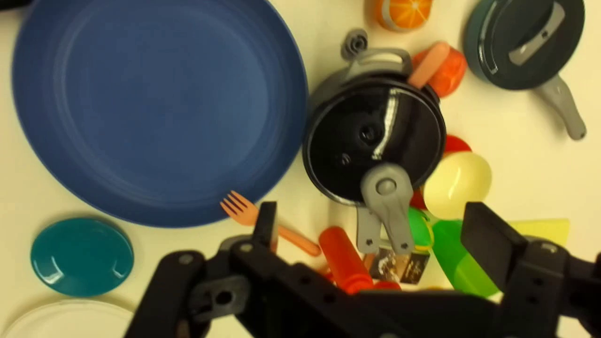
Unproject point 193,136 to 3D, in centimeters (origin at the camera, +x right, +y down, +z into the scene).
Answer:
(-11.0, -3.4, 34.5)

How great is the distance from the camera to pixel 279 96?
1.113 ft

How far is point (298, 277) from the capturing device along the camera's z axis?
0.306 feet

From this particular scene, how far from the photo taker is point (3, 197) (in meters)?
0.34

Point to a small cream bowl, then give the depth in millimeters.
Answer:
(457, 183), 392 millimeters

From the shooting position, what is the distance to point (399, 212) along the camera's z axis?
0.30 m

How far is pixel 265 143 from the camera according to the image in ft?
1.17

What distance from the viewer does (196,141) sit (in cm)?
34.7

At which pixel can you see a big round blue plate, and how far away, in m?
[164, 103], 0.329 m

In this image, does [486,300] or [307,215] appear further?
[307,215]

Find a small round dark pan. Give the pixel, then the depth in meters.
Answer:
(526, 33), 0.328 meters

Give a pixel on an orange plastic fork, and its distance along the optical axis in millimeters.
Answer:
(243, 213), 348 millimeters

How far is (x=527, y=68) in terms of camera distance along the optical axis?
34.3 cm

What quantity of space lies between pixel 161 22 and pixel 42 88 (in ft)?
0.38

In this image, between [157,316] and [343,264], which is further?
[343,264]

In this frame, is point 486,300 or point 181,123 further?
point 181,123

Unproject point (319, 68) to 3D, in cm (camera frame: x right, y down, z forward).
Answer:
(1.6, -10.2, 34.1)

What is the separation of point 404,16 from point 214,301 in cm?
29.2

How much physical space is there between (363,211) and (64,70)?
0.29 metres

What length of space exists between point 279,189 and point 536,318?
31.8cm

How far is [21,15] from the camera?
283mm

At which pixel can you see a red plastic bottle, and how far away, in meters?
(342,256), 0.365 meters

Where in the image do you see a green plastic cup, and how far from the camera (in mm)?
[462,260], 360 mm
